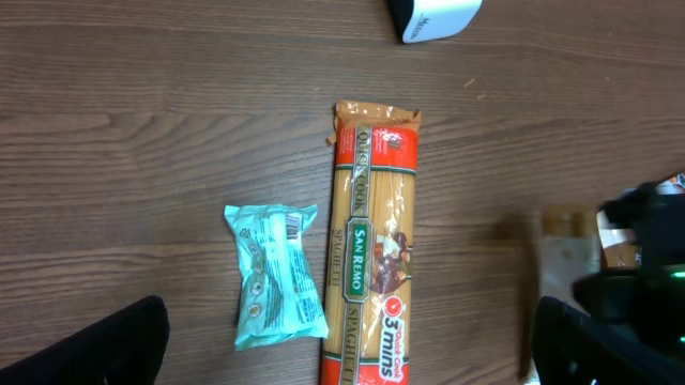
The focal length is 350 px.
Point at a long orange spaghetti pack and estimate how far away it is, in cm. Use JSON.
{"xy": [377, 127], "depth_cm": 35.3}
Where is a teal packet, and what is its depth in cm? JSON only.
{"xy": [282, 310], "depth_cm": 30.7}
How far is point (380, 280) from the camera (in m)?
0.325
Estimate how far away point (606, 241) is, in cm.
44.9
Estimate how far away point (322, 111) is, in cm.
37.5
